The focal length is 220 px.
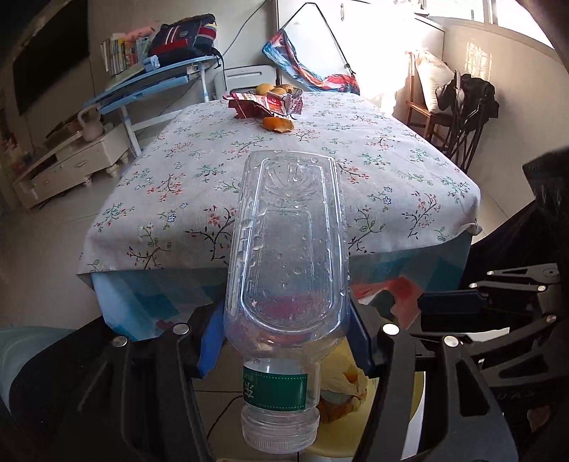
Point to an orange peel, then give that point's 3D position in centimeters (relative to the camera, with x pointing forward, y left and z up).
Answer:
(277, 124), at (31.5, 0.8, 16.5)

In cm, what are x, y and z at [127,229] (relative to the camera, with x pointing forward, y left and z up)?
(18.0, 15.6, 0.1)

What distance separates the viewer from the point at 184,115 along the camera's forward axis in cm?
43.5

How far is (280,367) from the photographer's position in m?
0.077

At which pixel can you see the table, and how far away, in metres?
[199,185], 0.221 metres

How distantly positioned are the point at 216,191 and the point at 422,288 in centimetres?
30.9

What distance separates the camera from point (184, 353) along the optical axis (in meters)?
0.063

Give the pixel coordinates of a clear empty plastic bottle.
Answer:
(288, 249)

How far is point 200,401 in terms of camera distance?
1.251ft

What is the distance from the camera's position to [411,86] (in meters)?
1.060

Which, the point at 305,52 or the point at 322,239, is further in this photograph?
the point at 305,52

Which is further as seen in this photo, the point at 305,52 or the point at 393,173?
the point at 305,52

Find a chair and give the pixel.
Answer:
[459,117]

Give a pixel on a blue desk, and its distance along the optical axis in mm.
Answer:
(149, 80), 772 mm

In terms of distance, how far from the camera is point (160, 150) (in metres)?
0.304

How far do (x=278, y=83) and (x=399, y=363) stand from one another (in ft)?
4.619

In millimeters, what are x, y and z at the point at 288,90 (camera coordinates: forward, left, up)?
(468, -14, 352)

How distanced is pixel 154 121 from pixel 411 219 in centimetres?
152.6

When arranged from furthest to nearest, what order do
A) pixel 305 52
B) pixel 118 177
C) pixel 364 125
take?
1. pixel 118 177
2. pixel 305 52
3. pixel 364 125

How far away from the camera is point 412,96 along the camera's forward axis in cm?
110.6

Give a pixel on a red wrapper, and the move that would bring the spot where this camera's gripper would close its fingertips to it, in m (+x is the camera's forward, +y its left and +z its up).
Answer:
(265,103), offset (0.215, 0.031, 0.262)

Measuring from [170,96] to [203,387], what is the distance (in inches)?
63.89

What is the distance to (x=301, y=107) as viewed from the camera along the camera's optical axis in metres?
0.349
